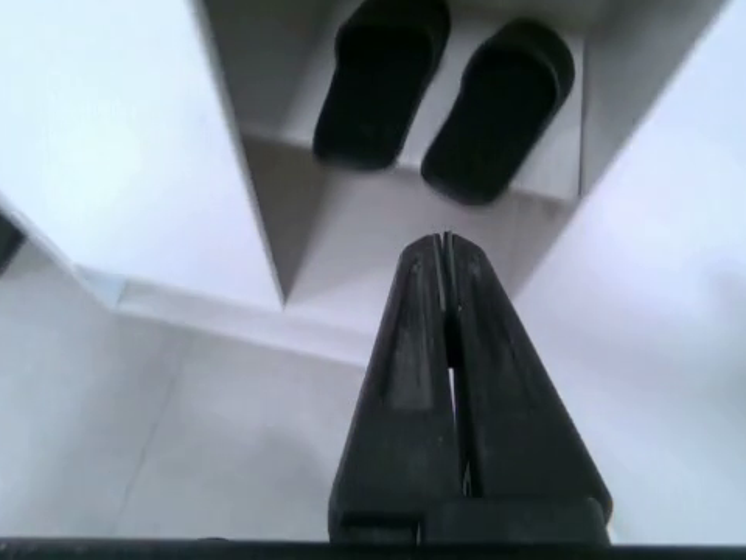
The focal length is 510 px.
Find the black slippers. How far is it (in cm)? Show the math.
Position in the image: (376, 78)
Edge pixels: (334, 70), (425, 91)
Apparent size = √((425 − 334)² + (91 − 70)²) = 93 px
Physical size ≈ 9.3 cm
Depth = focal length × physical size ÷ apparent size = 510 × 9.3 ÷ 93 = 51.0 cm
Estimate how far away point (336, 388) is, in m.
0.811
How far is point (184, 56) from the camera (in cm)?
34.5
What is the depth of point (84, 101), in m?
0.403
